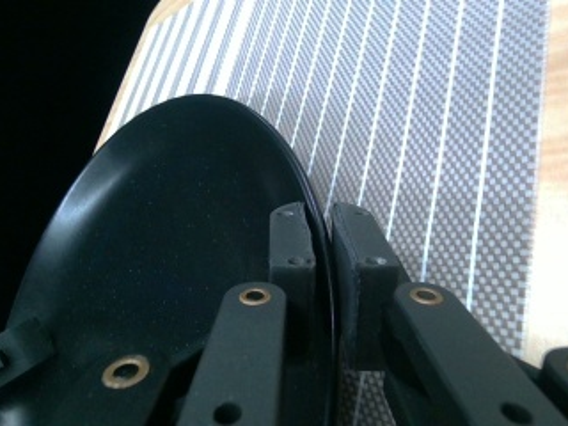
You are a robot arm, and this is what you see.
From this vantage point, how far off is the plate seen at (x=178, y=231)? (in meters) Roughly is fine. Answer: about 0.18m
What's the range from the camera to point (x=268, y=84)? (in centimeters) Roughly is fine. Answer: about 19cm
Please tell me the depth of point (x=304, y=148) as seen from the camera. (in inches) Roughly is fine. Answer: about 6in
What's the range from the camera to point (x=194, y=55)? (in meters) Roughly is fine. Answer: about 0.26m
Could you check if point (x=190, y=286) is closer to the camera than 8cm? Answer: no
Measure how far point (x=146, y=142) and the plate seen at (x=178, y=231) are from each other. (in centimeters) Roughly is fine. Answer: about 6cm
